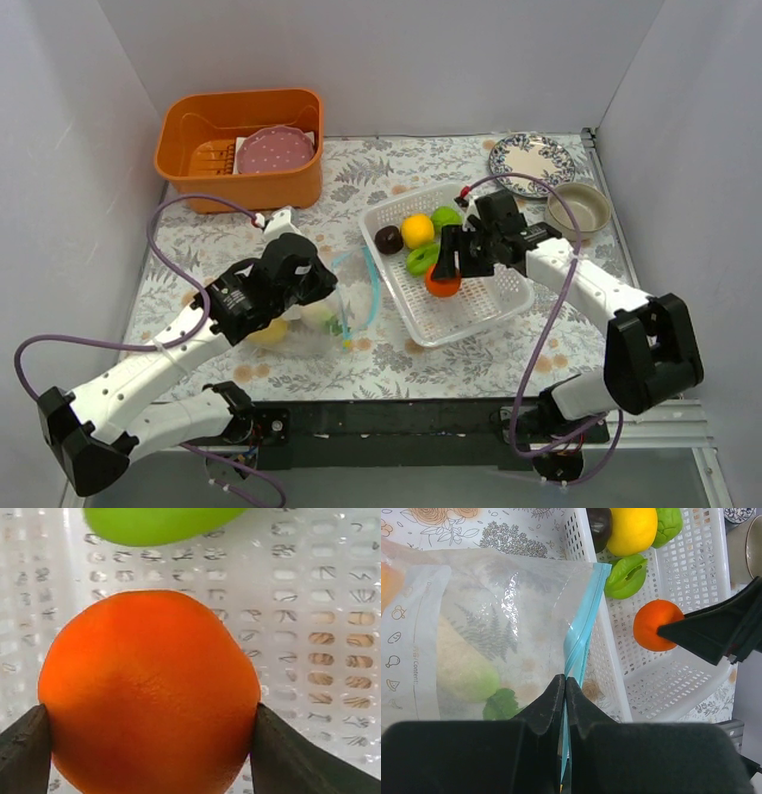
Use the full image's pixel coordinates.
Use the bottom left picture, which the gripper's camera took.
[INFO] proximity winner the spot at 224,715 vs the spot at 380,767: the spot at 224,715
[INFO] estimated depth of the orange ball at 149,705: 12 centimeters
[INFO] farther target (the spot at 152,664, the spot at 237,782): the spot at 237,782
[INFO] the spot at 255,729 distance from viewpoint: 14 centimeters
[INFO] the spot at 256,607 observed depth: 21 centimeters
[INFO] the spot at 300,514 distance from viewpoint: 20 centimeters
